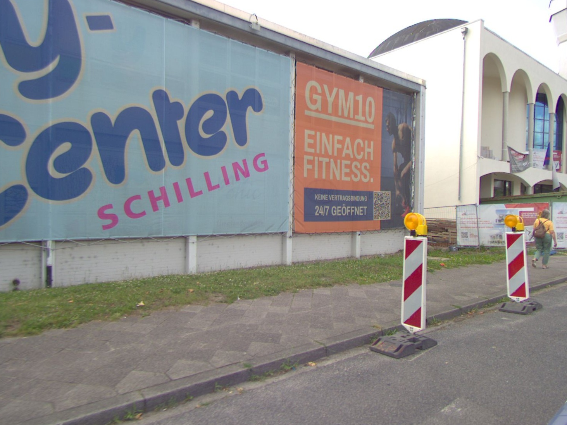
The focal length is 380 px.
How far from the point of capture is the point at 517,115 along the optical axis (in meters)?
29.6

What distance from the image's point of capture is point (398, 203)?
57.9 feet

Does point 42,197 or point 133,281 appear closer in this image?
point 42,197

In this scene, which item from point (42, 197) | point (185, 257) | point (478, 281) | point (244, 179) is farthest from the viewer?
point (244, 179)

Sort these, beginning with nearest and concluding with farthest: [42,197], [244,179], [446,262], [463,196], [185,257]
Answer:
[42,197] → [446,262] → [185,257] → [244,179] → [463,196]

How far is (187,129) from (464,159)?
56.8 feet

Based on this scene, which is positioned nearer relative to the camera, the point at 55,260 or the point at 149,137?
the point at 55,260

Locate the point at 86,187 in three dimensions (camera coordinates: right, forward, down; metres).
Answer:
(-4.90, 9.43, -0.59)

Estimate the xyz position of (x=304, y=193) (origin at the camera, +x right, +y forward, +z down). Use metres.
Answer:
(0.76, 14.03, -0.65)

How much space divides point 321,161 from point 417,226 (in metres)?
6.66

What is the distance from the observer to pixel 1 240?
27.4 feet

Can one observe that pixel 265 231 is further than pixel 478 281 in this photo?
Yes

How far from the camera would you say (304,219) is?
46.1 ft

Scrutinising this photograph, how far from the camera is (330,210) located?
14.9 metres

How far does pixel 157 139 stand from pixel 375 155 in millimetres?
9554

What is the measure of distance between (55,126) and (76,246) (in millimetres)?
2869

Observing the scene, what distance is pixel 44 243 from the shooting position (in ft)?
29.2

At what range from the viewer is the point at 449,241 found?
61.3 feet

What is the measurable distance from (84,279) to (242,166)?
5.55m

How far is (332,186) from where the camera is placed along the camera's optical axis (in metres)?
14.9

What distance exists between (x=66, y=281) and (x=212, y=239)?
418 centimetres

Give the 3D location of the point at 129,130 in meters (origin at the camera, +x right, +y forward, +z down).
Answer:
(-4.07, 10.05, -2.09)

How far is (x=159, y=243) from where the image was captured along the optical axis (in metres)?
11.0
